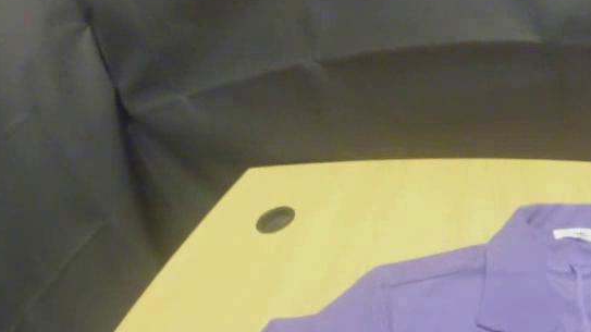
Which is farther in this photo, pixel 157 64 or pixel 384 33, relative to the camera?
pixel 157 64

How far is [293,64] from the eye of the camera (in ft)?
1.60

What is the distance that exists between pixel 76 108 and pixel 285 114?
1.462 ft

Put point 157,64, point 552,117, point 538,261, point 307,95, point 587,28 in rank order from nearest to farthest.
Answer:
point 538,261 < point 587,28 < point 552,117 < point 307,95 < point 157,64

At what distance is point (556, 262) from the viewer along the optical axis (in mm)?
230

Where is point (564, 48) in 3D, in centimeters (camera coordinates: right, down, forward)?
(29.0, -17.9, 29.4)

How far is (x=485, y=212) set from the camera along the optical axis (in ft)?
1.08

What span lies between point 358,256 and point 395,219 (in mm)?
70

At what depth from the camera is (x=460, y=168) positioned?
42.4cm

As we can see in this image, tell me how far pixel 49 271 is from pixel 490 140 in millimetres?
1057

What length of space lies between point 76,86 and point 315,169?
539mm

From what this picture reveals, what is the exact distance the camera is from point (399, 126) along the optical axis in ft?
1.54

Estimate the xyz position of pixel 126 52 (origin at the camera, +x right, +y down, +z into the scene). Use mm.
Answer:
(-334, -274, 609)

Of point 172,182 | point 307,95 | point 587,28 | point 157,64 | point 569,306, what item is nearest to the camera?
point 569,306

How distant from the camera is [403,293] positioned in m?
0.26

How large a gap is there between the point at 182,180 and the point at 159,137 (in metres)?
0.12

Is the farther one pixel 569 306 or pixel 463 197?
pixel 463 197

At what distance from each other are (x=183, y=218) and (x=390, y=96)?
1.708ft

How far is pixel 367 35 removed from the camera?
0.41 m

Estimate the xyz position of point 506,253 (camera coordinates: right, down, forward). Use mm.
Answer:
(180, 77, 250)

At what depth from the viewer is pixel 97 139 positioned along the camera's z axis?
26.01 inches

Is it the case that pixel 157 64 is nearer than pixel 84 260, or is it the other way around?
pixel 157 64

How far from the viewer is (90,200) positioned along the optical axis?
694mm
